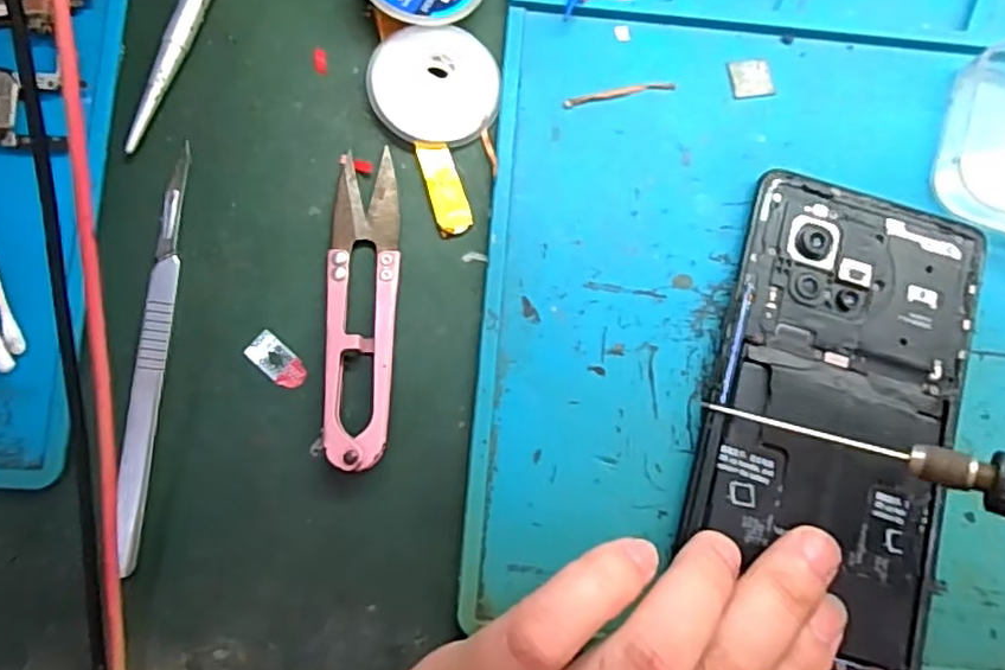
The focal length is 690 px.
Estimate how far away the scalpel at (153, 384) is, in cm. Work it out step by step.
Opposite edges: (186, 146), (121, 576)
Real span ≈ 13.7 cm
Apparent span = √((186 − 121)² + (576 − 146)²) = 435 px
Depth = focal length × real span / apparent span = 690 × 13.7 / 435 = 21.7 cm
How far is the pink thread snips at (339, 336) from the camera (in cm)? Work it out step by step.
Opposite edges: (382, 151), (362, 473)
Real span ≈ 10.2 cm
Apparent span = √((382 − 362)² + (473 − 151)²) = 323 px
Depth = focal length × real span / apparent span = 690 × 10.2 / 323 = 21.8 cm
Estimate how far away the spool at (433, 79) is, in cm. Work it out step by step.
Opposite edges: (365, 86), (500, 86)
Real span ≈ 4.5 cm
Apparent span = 500 − 365 = 135 px
Depth = focal length × real span / apparent span = 690 × 4.5 / 135 = 23.0 cm
